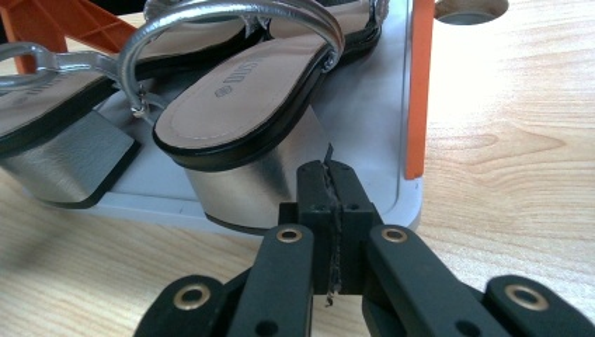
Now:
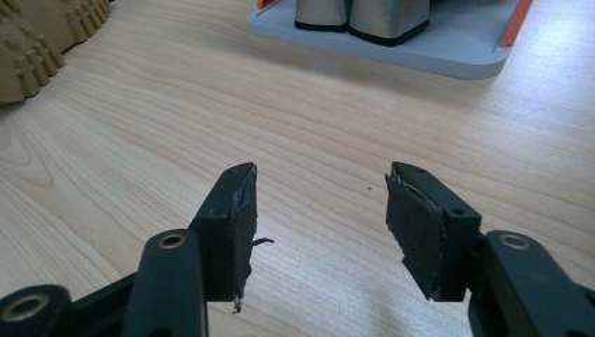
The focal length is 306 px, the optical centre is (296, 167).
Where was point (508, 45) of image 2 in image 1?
[417, 176]
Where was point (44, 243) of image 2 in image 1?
out of view
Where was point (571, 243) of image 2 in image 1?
out of view
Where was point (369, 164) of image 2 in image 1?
out of view
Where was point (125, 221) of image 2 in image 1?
out of view
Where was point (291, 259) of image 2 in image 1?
out of view
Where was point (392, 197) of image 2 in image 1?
on the gripper
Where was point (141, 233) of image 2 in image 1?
out of view
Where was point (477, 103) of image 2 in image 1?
hidden
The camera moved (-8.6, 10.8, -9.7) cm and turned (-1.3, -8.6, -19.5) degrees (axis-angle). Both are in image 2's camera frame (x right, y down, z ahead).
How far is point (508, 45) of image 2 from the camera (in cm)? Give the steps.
Match in image 1: (417, 176)
Lens distortion: small
With the camera's turn undone = (417, 176) rotated by (1.3, 8.6, 19.5) degrees = (463, 220)
Disparity in y = 220 − 45 = 175 px
Pixels from centre = 220 − 167 = 53 px
Depth = (focal length × move down − pixels from centre × move ahead) / disparity = (306 × 10.8 − 53 × (-9.7)) / 175 = (3304.8 − (-514.1)) / 175 = 3818.9 / 175 = 21.8 cm
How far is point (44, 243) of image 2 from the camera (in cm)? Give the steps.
Match in image 1: out of view, so can't triangulate
Depth ≈ 17.3 cm
